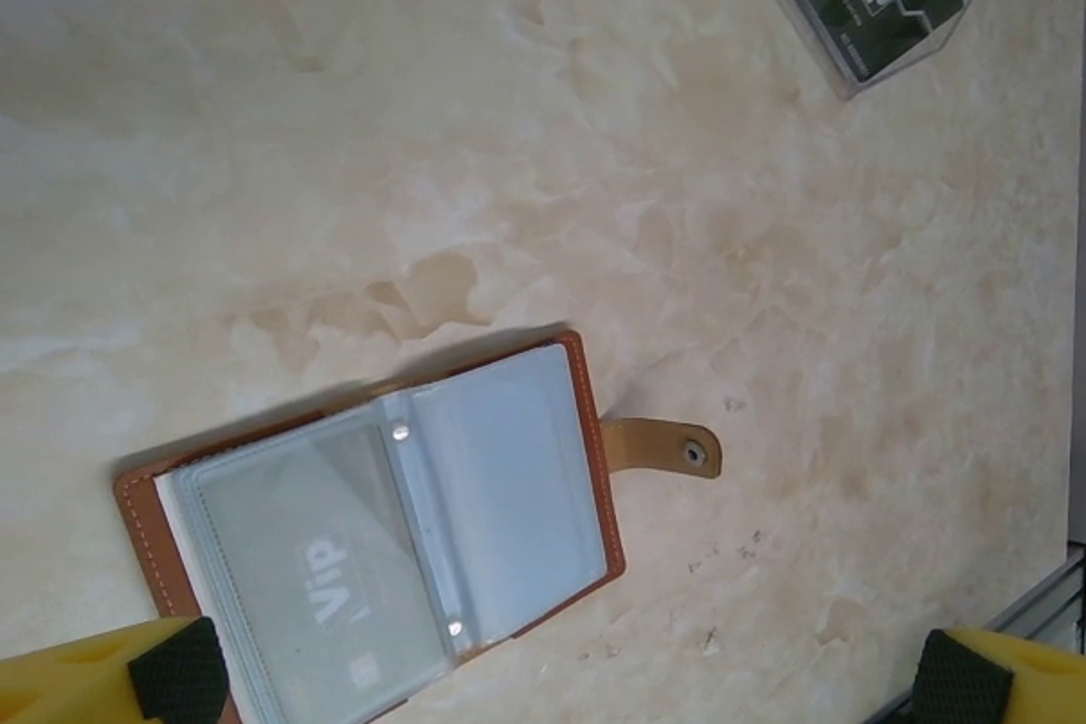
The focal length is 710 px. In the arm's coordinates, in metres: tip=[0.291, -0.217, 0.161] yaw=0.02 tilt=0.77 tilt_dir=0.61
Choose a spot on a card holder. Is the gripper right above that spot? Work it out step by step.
Card holder: at (386, 557)
Spot straight below the gripper: (267, 497)
Gap right in the image ≈ 0.036 m
Gap up in the image ≈ -0.023 m
Image right, in the arm's axes = (cos(yaw), sin(yaw)) = (cos(0.02), sin(0.02)) = (1.000, 0.020)
Image up, in the arm's axes = (-sin(yaw), cos(yaw)) = (-0.020, 1.000)
Move = gap right · image right + gap up · image up = 0.036 · (1.000, 0.020) + (-0.023) · (-0.020, 1.000) = (0.036, -0.022) m
Target = tip + move = (0.291, -0.217) + (0.036, -0.022) = (0.327, -0.239) m
Distance to move = √(0.036² + (-0.022)²) = 0.042 m
Lined up (within 0.02 m)? 0.042 ≥ 0.02, so no
